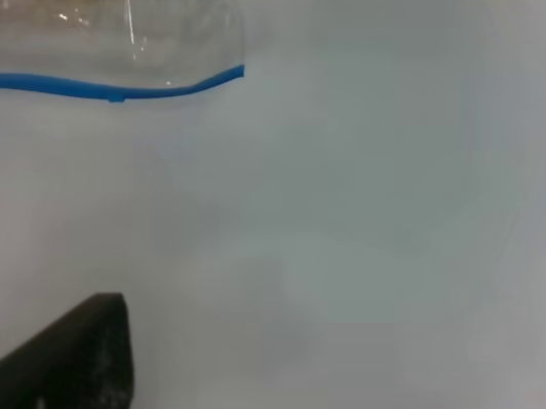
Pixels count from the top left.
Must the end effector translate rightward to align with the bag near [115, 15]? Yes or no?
No
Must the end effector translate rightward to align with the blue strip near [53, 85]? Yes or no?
No
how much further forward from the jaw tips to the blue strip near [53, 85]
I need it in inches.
~13.1 inches
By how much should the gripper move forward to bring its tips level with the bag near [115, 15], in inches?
~14.7 inches
